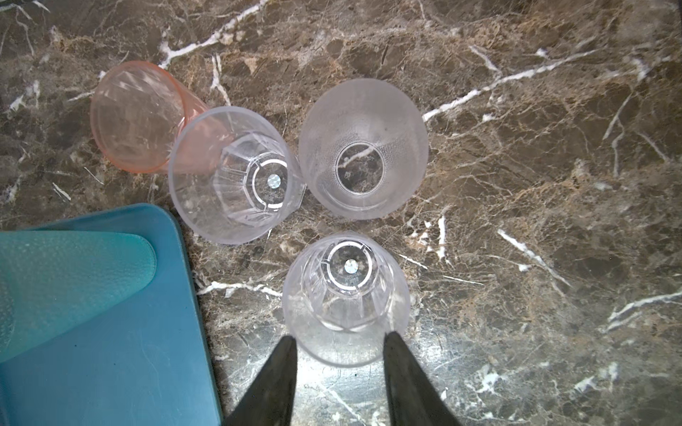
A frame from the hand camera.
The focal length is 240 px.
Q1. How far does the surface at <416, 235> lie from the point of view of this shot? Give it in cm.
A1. I'd estimate 23.8cm.

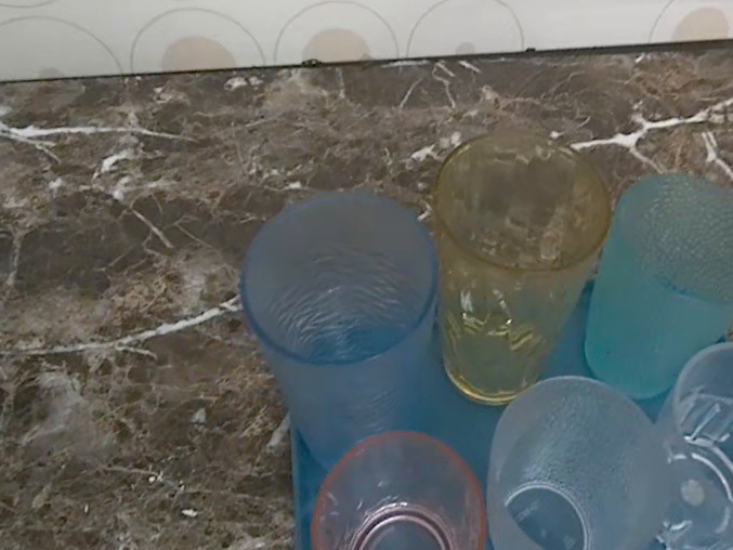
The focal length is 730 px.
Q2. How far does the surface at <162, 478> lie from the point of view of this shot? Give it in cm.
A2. I'd estimate 42.1cm.

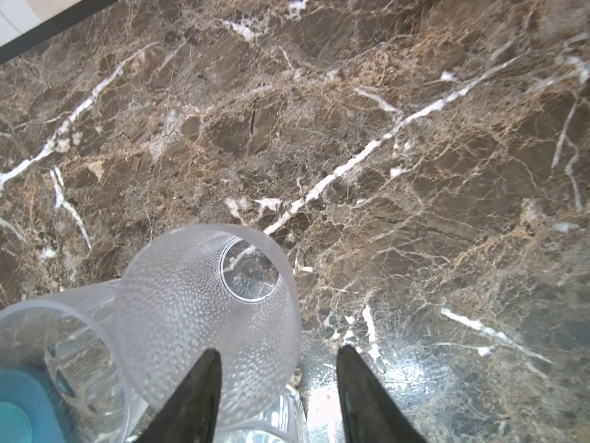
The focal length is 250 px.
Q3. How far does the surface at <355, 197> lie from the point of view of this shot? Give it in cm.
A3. I'd estimate 19.0cm.

